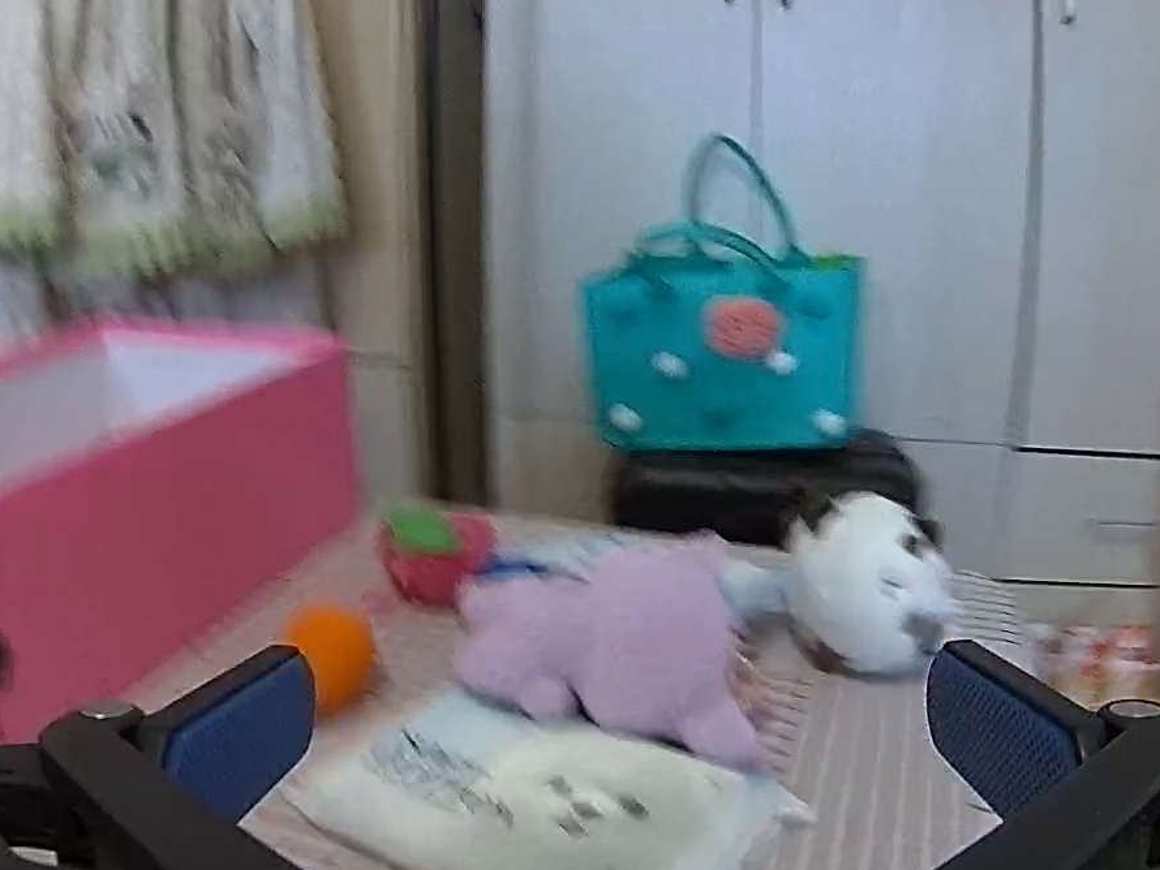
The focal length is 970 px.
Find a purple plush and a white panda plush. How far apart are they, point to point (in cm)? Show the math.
Purple plush: pixel (634, 640), depth ≈ 33.2 cm
White panda plush: pixel (866, 593), depth ≈ 36.5 cm
Difference in the image plane ≈ 9.1 cm
Depth difference = 36.5 - 33.2 = 3.3 cm
Total distance = sqrt(difference in the image plane^2 + depth difference^2) = sqrt(9.1^2 + 3.3^2) = 9.7 cm
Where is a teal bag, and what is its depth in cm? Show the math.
Pixel: (721, 340)
Edges: (583, 293), (860, 293)
Apparent span = 860 - 583 = 277 px
True span ≈ 28.9 cm
Distance from the camera = focal length * true span / apparent span = 970 * 28.9 / 277 = 101.2 cm
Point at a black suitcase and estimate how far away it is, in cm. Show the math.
Pixel: (743, 499)
Edges: (613, 508), (919, 479)
Apparent span = sqrt((919 - 613)^2 + (508 - 479)^2) = 307 px
True span ≈ 33.0 cm
Distance from the camera = focal length * true span / apparent span = 970 * 33.0 / 307 = 104.3 cm
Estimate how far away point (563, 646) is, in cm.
33.1
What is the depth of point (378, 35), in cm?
126.6
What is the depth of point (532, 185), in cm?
118.1
